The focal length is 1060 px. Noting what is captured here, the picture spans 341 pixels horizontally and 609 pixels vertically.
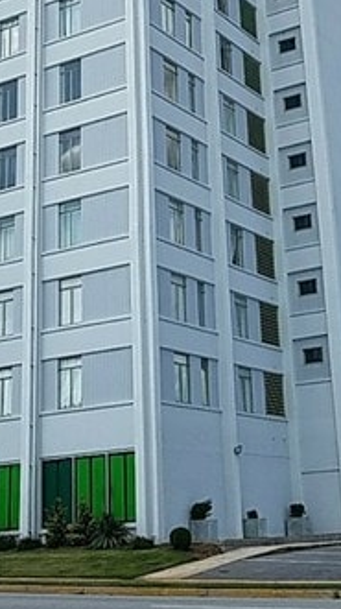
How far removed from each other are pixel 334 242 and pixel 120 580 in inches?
958

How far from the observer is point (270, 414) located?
44.0m

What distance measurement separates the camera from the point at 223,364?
134 feet

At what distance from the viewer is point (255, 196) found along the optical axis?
1825 inches

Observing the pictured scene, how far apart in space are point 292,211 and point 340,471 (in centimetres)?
1154

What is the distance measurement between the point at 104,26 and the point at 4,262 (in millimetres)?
9880

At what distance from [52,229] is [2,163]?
4421 millimetres

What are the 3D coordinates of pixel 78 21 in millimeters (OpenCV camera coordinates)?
(-3709, -11274, 41384)

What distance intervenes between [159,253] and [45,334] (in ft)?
17.1

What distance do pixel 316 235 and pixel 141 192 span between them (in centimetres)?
1139

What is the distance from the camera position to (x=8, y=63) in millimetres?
43016

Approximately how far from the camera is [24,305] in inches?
1552

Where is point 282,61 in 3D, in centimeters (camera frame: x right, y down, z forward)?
(531, -1145, 4891)

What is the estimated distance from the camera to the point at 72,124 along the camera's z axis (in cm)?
4034

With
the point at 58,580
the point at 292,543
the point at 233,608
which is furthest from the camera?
the point at 292,543

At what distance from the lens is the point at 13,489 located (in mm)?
38541

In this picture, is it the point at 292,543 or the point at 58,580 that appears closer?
the point at 58,580

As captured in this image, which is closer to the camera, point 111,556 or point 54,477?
point 111,556

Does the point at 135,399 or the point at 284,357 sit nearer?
the point at 135,399

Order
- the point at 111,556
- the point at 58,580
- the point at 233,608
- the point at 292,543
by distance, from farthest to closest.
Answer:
the point at 292,543 → the point at 111,556 → the point at 58,580 → the point at 233,608

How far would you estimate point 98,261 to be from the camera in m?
38.2

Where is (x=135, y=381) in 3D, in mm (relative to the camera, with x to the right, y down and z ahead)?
(-1169, 2539, 36288)

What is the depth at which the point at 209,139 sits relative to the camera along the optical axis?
141ft
